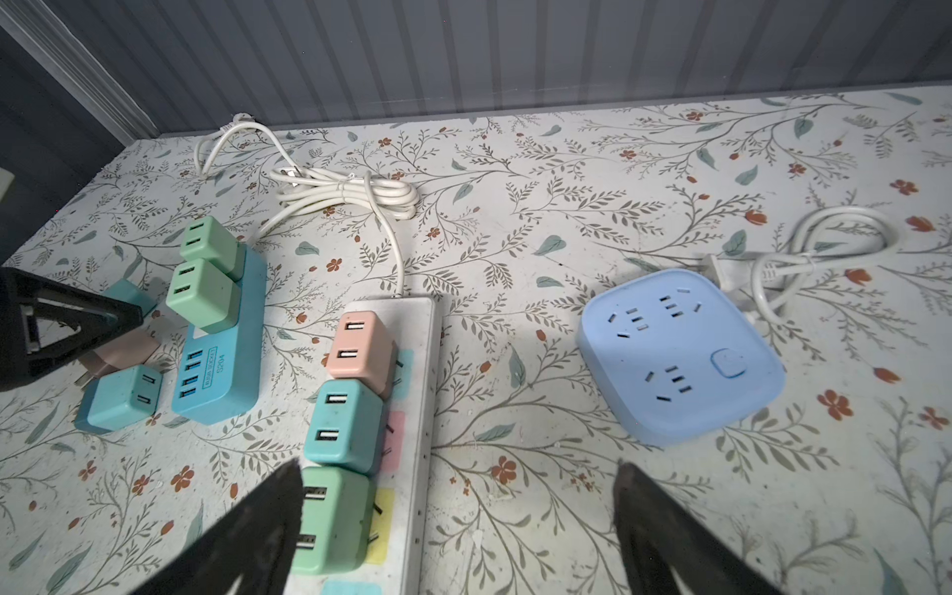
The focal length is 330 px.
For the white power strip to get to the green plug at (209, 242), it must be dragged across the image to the left.
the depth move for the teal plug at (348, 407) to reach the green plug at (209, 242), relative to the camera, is farther
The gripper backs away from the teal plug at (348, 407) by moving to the right.
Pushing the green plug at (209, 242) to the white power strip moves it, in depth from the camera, closer
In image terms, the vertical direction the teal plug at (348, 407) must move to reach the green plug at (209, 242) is up.
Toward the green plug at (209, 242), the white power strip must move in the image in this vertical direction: up.
